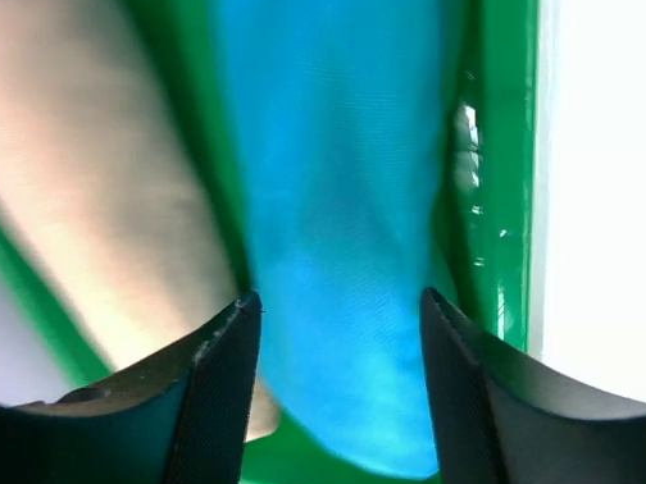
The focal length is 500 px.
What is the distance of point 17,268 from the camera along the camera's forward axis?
250 millimetres

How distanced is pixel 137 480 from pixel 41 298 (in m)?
0.235

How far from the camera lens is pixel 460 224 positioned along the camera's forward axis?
0.616 ft

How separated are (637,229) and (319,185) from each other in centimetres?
13.3

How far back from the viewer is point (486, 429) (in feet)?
0.244

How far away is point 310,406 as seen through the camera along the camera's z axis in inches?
8.76

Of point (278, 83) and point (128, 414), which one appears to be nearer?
point (128, 414)

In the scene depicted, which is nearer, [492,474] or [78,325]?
[492,474]

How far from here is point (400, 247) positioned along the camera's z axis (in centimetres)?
16.9

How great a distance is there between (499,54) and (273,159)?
0.078 meters

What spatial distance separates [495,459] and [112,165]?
0.185 meters

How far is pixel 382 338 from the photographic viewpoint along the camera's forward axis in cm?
18.8

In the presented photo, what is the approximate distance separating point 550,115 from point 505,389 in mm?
142

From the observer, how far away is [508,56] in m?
0.140

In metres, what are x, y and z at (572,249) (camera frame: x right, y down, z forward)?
(0.108, 0.003, 0.213)

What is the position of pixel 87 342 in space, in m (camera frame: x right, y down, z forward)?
(-0.131, 0.056, 0.284)

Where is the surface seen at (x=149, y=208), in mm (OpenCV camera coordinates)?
(-75, -15, 219)

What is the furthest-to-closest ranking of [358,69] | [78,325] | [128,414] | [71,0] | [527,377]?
[78,325] → [71,0] → [358,69] → [527,377] → [128,414]

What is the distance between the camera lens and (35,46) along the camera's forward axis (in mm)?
180

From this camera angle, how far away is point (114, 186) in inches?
8.26

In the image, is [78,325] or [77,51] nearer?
[77,51]

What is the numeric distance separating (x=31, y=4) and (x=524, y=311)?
0.208 meters

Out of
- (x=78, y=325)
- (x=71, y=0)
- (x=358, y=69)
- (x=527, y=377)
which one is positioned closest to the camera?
(x=527, y=377)
